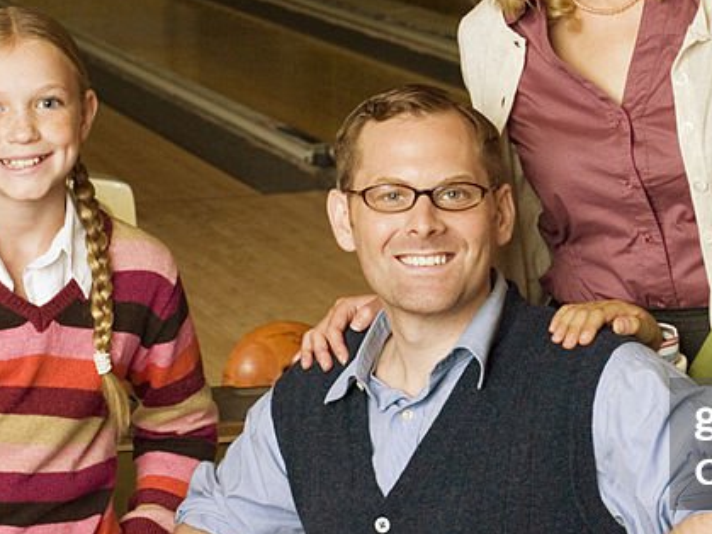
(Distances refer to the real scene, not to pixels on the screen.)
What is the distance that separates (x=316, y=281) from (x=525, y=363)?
134 inches

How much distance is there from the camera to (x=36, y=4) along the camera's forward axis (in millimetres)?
10551

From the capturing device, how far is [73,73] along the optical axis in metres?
2.01

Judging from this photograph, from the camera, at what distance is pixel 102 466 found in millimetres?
2036

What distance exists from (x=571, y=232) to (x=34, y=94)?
60 cm

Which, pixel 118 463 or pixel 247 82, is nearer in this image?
pixel 118 463

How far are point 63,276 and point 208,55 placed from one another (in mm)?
7027

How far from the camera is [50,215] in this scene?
2010mm

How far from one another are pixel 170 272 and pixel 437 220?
0.34 m

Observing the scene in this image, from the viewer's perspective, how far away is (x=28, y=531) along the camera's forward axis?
1.99 meters

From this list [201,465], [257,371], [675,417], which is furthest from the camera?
[257,371]

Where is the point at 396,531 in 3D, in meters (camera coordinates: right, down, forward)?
(0.03, 0.21, 1.81)

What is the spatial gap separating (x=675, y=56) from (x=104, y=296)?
0.63m

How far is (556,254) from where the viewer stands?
2.29 meters

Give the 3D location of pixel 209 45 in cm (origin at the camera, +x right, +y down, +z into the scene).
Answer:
(-61, -92, 926)

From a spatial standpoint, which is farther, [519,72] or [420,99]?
[519,72]

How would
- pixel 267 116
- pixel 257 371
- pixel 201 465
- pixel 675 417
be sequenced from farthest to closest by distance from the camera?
1. pixel 267 116
2. pixel 257 371
3. pixel 201 465
4. pixel 675 417

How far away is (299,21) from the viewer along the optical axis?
32.5ft

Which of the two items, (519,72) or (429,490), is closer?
(429,490)

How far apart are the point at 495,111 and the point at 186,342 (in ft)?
1.43

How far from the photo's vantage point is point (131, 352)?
2.04 m

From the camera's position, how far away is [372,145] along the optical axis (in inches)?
73.0

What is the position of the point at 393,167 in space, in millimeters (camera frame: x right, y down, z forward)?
(31, -83, 1846)
